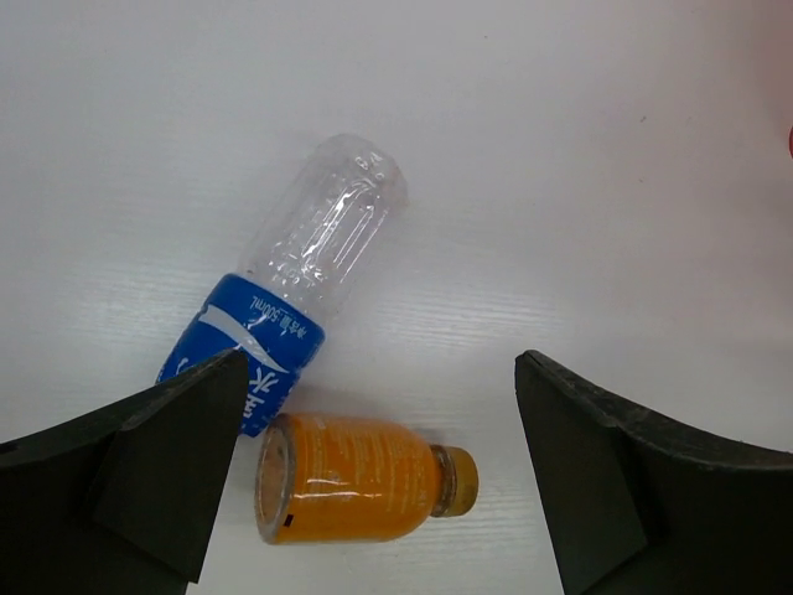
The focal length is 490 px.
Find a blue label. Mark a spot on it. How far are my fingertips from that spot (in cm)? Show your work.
Where the fingertips would meet: pixel (380, 357), depth: about 14.9 cm
Blue label: pixel (240, 316), depth: about 22.7 cm
Forward = object depth - fingertip depth = 22.7 - 14.9 = 7.8 cm
Right of the fingertips: about -6.9 cm
Down from the fingertips: about -1.1 cm
Total distance = sqrt(forward^2 + right^2 + down^2) = sqrt(7.8^2 + (-6.9)^2 + (-1.1)^2) = 10.5 cm
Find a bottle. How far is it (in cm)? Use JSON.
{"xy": [268, 309], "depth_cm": 23.0}
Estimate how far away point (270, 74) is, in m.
0.305
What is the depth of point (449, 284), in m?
0.321
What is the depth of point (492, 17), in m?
0.349
